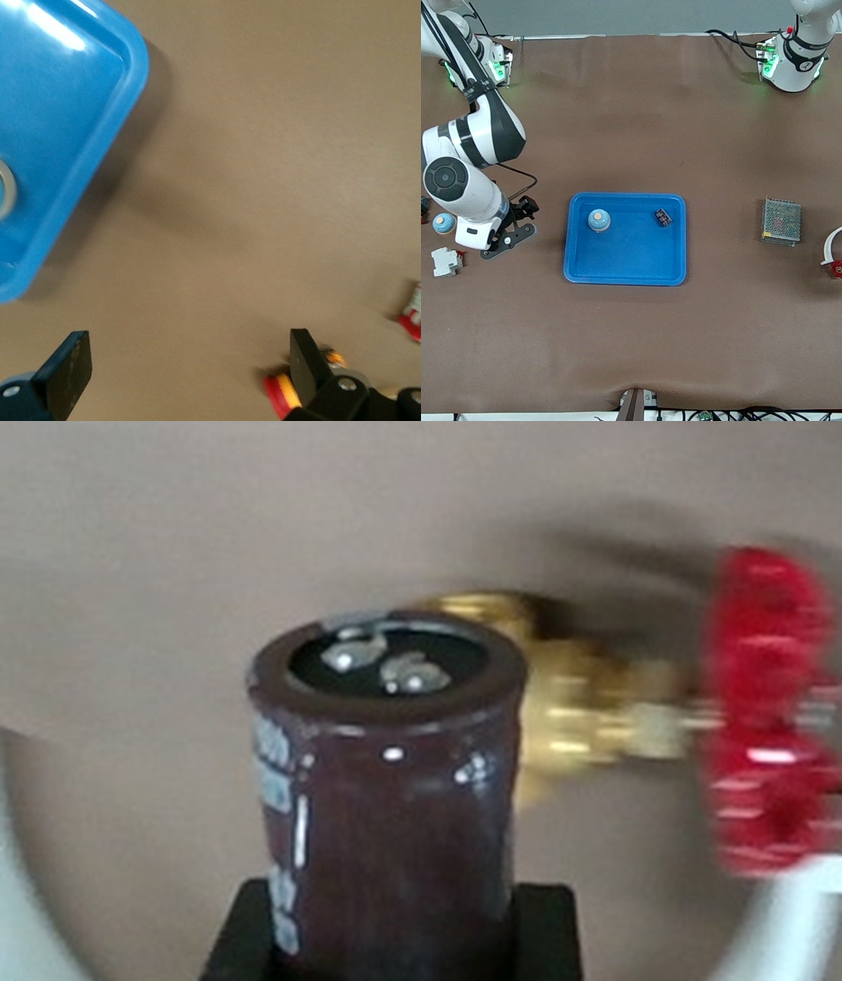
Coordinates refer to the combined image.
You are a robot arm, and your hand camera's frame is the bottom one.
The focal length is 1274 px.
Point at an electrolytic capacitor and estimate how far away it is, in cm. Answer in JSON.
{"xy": [381, 910], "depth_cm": 13.3}
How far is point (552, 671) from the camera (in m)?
0.207
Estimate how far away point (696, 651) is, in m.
0.226
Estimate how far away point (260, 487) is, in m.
0.228
